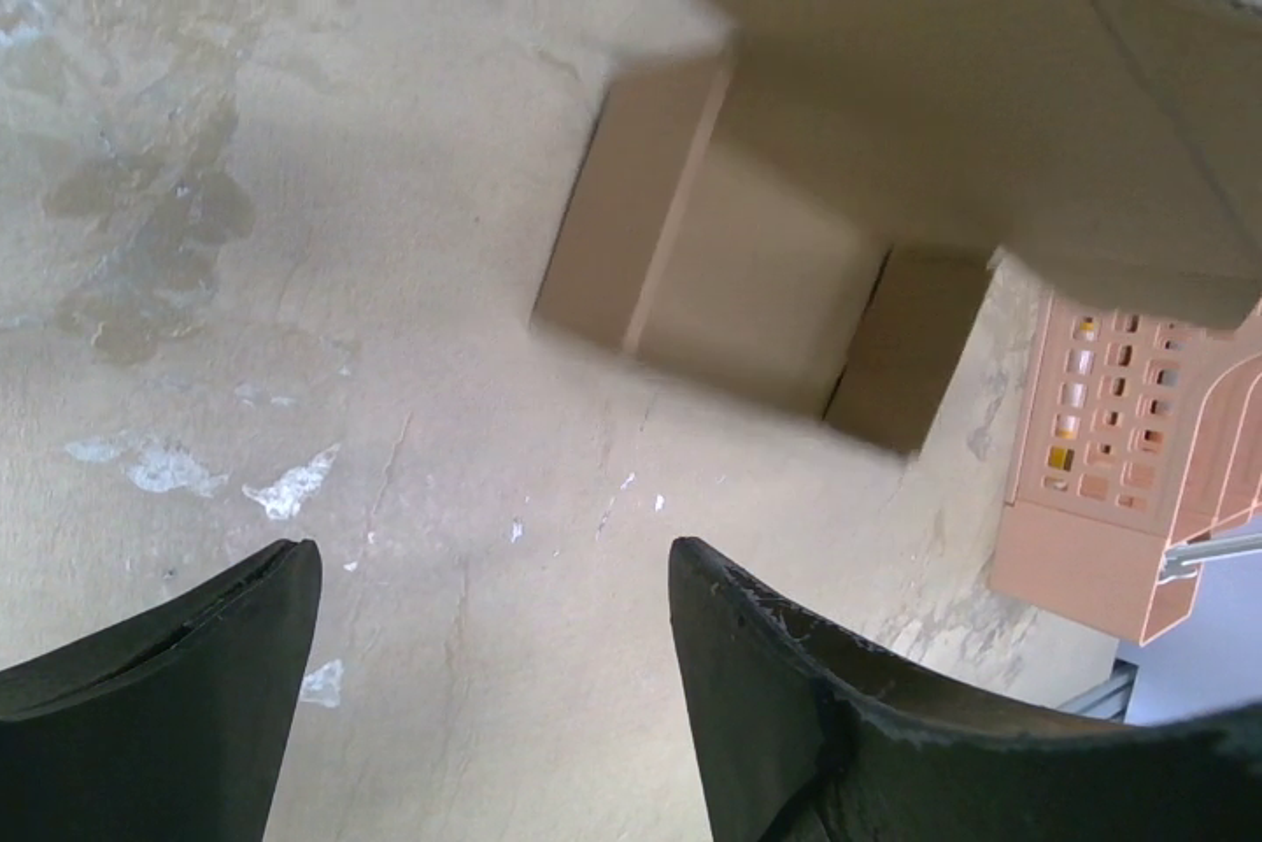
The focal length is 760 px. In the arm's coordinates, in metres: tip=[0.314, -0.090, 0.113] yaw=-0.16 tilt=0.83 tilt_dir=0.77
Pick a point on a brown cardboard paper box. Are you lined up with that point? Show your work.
Brown cardboard paper box: pixel (935, 132)
Going straight down, the gripper lands at: (320, 452)
Gap right in the picture ≈ 0.164 m
Gap up in the picture ≈ 0.097 m
Picture right, in the arm's axes = (cos(yaw), sin(yaw)) = (cos(-0.16), sin(-0.16)) = (0.987, -0.159)
Picture up, in the arm's axes = (-sin(yaw), cos(yaw)) = (0.159, 0.987)
Move = gap right × picture right + gap up × picture up = 0.164 × (0.987, -0.159) + 0.097 × (0.159, 0.987) = (0.177, 0.070) m
New position = tip + move = (0.314, -0.090) + (0.177, 0.070) = (0.491, -0.020) m
Distance to move = √(0.177² + 0.070²) = 0.190 m
Lined up (within 0.02 m)? 0.190 ≥ 0.02, so no
